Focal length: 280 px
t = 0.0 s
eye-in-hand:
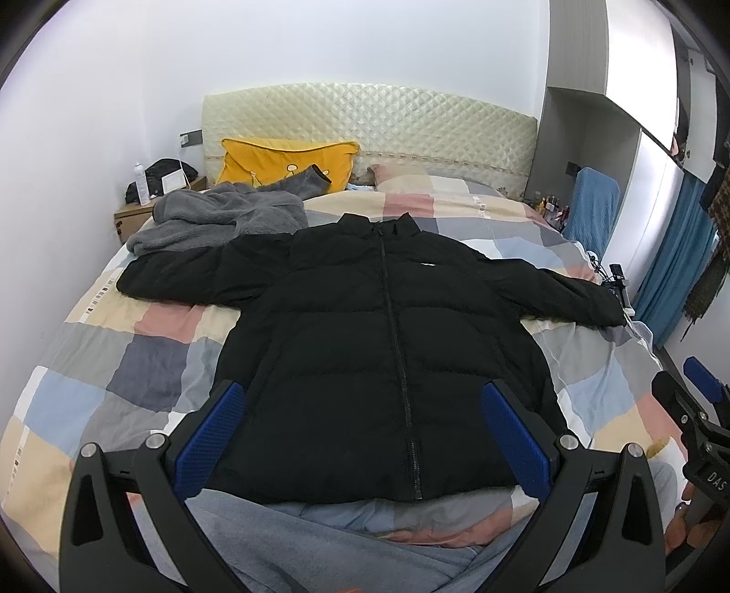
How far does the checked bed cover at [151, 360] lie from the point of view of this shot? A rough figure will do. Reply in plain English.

415 millimetres, roughly.

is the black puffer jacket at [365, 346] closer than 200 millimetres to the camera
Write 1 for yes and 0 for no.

0

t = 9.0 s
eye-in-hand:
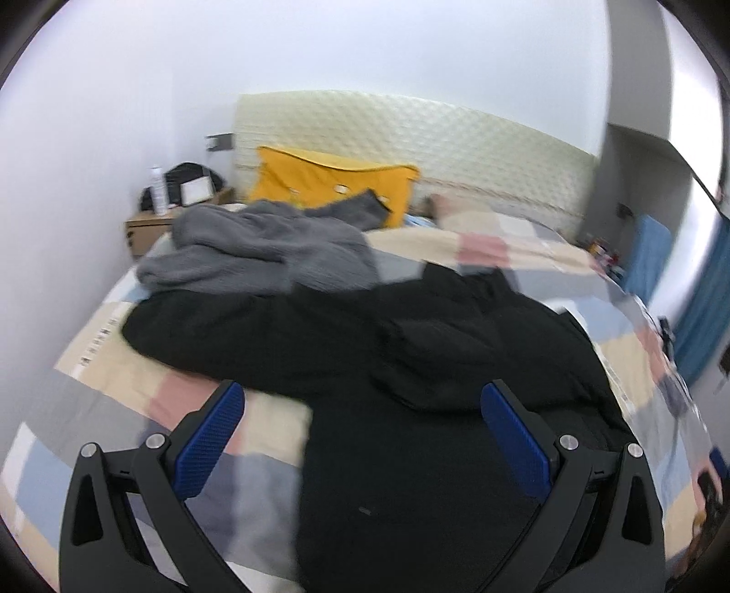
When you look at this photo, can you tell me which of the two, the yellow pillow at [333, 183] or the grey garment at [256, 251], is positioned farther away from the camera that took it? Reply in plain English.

The yellow pillow is further away.

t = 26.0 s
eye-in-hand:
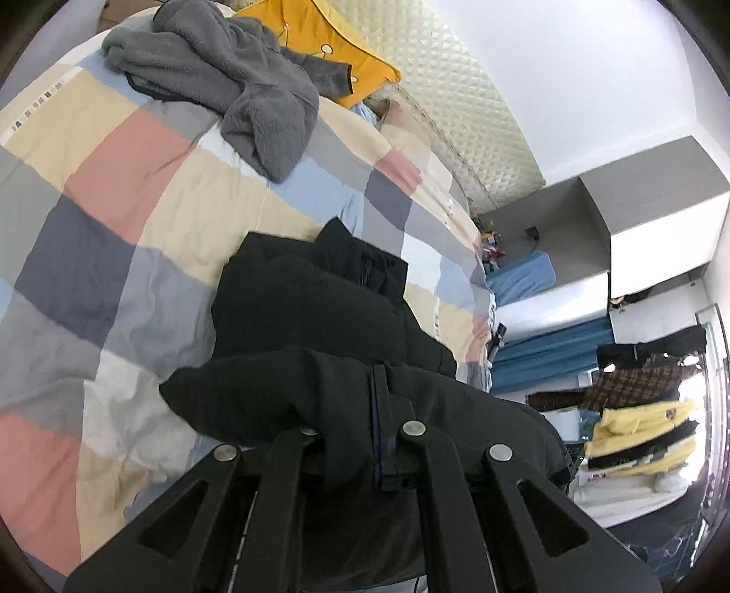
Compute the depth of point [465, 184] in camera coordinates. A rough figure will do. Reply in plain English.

Estimated at 1348 millimetres.

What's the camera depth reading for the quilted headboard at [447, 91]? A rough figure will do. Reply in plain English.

It's about 915 millimetres away.

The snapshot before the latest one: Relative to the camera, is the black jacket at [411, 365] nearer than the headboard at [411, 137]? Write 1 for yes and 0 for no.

1

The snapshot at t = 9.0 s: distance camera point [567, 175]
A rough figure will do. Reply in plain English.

Approximately 981 millimetres.

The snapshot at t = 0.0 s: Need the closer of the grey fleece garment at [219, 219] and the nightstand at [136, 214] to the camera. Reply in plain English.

The grey fleece garment sits closer.

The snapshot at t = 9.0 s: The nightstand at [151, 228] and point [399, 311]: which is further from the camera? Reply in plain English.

The nightstand at [151, 228] is more distant.

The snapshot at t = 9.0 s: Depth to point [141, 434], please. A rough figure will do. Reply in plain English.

I'd estimate 287 millimetres.

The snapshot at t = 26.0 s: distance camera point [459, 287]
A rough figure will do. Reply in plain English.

Point [459, 287] sits about 988 millimetres away.

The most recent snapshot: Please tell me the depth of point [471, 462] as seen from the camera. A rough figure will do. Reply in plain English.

Somewhere near 67 millimetres.

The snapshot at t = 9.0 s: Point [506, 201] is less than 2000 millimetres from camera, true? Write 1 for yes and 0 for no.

1

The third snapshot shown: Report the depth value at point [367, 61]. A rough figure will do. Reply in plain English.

It's roughly 743 millimetres from the lens.

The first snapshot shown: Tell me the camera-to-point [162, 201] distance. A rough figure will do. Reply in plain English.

764 millimetres, roughly.

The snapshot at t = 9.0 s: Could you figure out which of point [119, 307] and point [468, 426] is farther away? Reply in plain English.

Point [119, 307] is further.

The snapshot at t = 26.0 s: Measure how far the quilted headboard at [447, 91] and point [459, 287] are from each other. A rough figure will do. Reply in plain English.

Close to 853 millimetres.

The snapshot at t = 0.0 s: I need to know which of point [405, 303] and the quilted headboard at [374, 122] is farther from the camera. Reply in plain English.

The quilted headboard at [374, 122] is farther.

